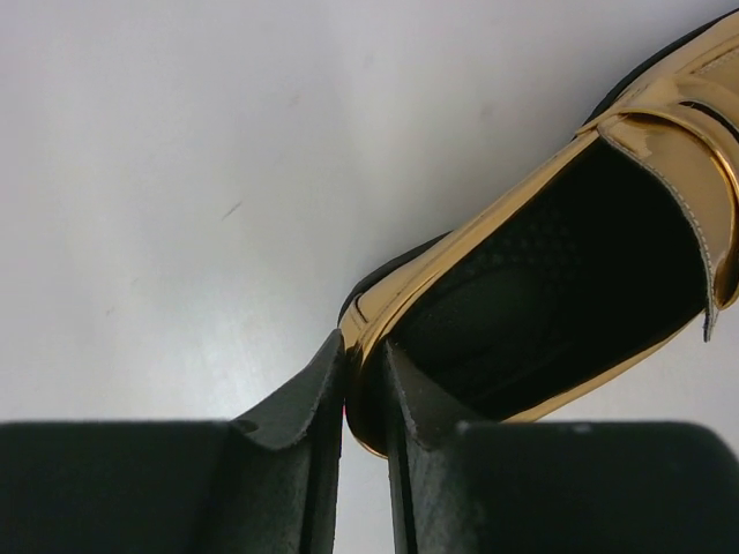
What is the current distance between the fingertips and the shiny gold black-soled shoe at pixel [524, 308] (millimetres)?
93
